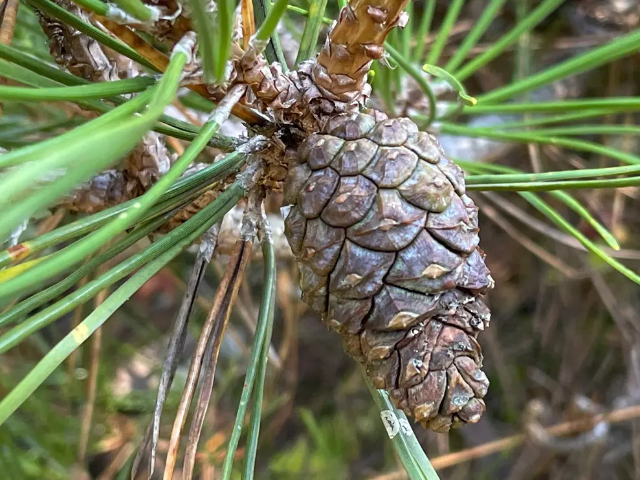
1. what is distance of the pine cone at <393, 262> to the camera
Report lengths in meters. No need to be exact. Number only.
0.13
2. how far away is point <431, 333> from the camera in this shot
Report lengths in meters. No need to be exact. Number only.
0.14
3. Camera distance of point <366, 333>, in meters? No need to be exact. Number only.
0.14
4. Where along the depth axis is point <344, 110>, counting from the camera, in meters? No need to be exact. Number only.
0.14
